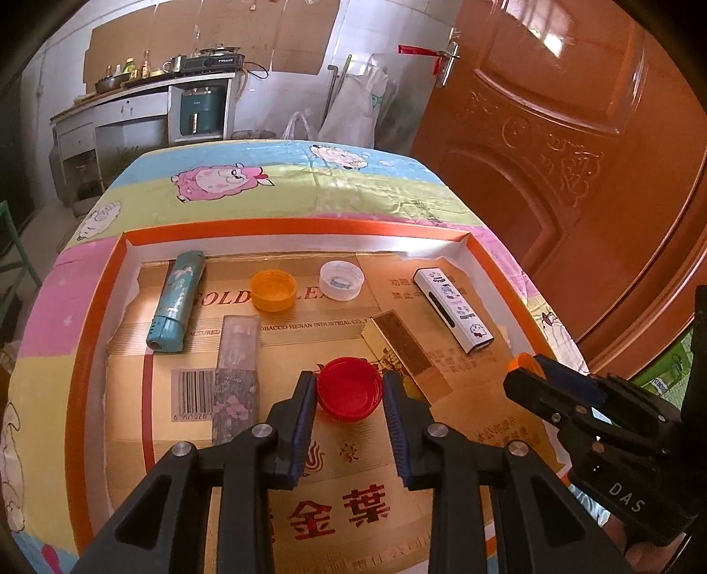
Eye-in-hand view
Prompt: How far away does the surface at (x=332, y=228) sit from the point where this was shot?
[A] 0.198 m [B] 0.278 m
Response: [A] 0.198 m

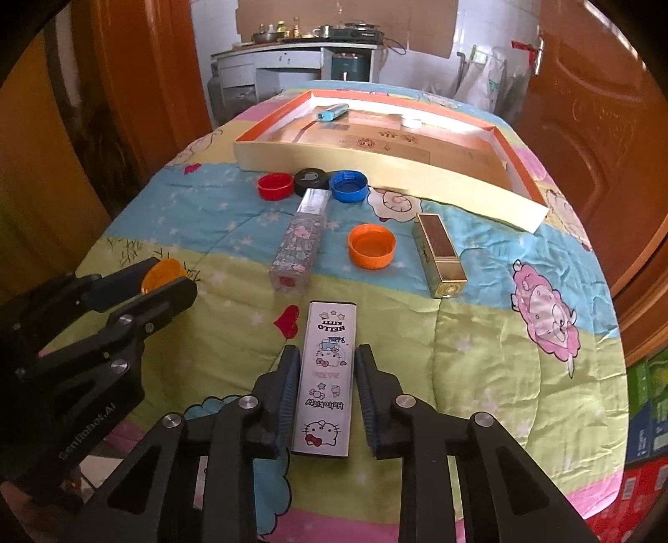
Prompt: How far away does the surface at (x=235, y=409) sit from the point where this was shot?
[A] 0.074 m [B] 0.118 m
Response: [A] 0.074 m

